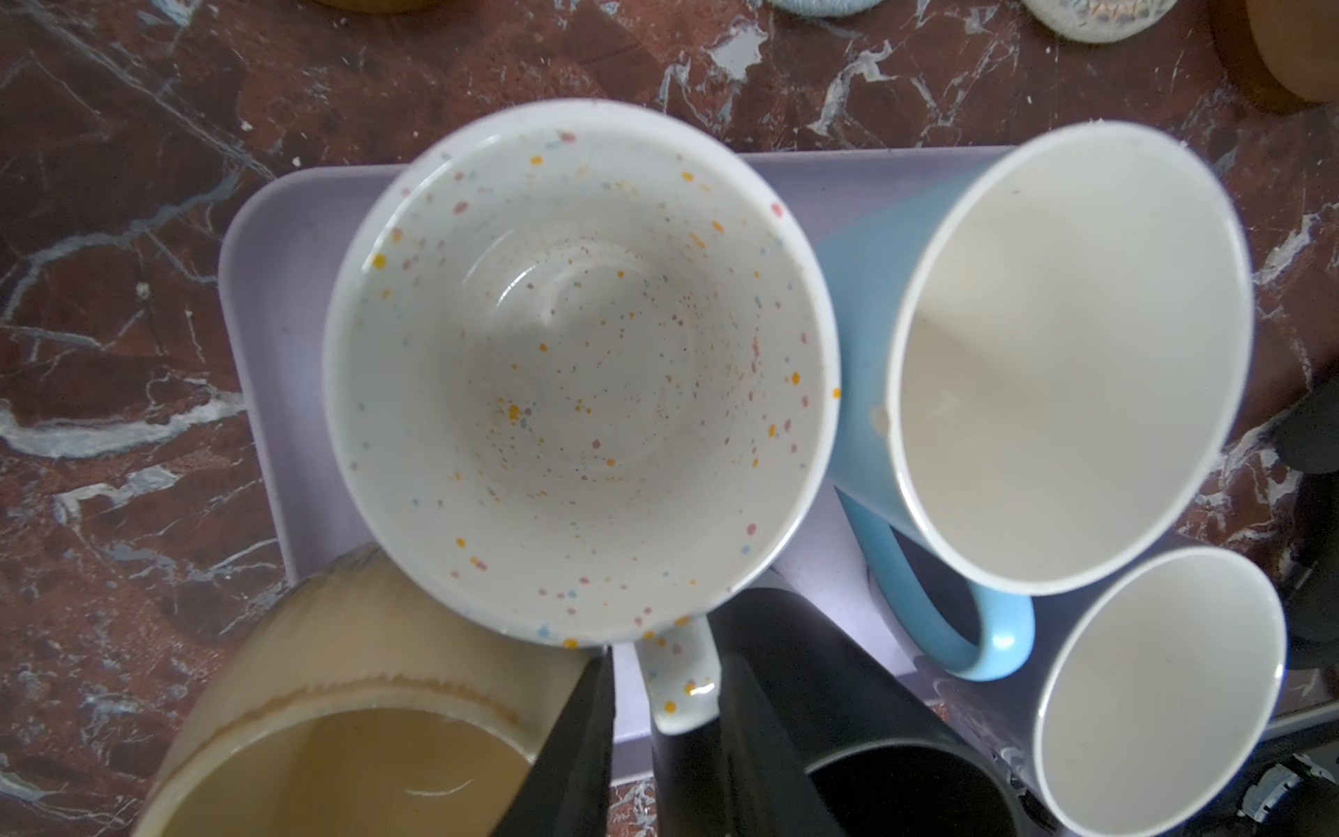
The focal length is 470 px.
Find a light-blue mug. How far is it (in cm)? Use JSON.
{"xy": [1043, 303], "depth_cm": 12.4}
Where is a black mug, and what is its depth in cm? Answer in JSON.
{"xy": [862, 730], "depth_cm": 10.3}
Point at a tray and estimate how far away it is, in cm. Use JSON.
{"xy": [295, 224], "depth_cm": 14.6}
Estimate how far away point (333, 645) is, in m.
0.098
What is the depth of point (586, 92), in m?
0.162
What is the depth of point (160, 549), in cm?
16.1
